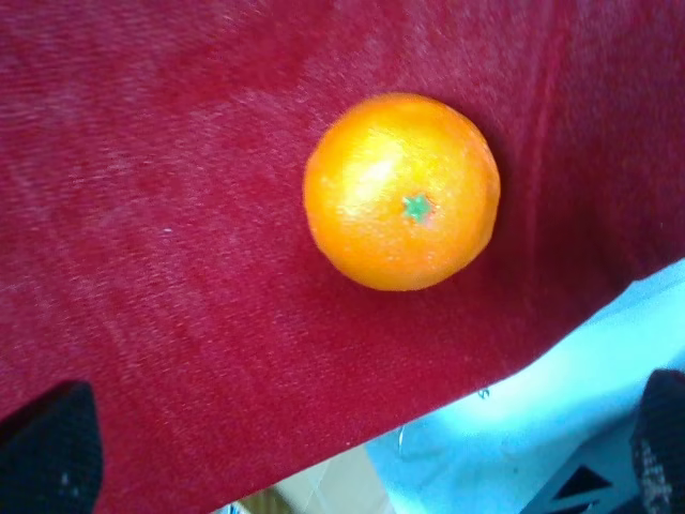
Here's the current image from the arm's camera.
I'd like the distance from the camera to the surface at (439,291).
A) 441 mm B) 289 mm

B

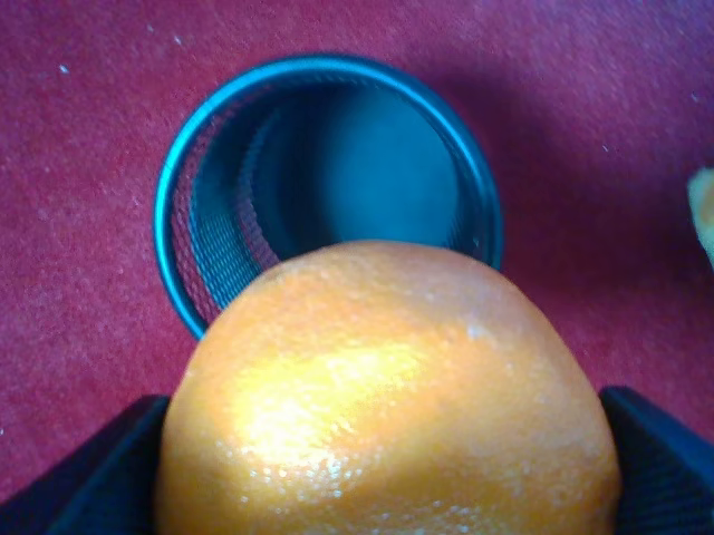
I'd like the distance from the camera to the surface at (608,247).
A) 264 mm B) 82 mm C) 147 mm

A

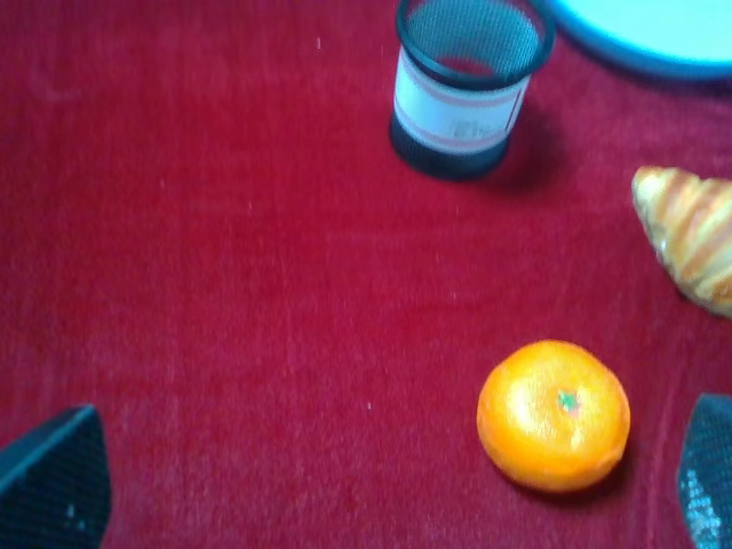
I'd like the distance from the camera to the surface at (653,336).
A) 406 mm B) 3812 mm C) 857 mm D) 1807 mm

A

